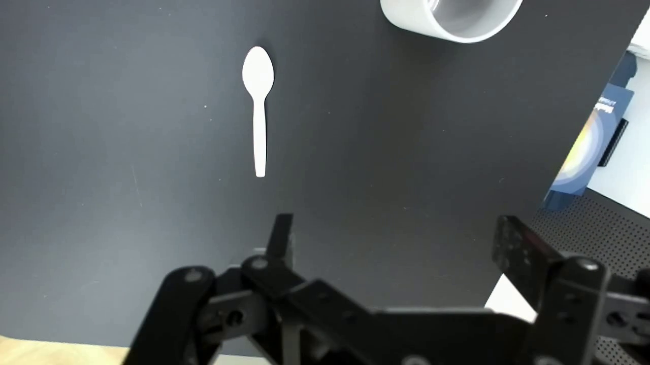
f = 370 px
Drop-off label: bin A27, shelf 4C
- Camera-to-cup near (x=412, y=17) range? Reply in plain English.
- Around 30.8 cm.
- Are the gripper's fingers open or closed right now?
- Open
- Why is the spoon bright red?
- It isn't red; it's white.
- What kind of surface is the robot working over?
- It is working over a smooth, dark grey or black tabletop.
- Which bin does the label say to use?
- Bin A27
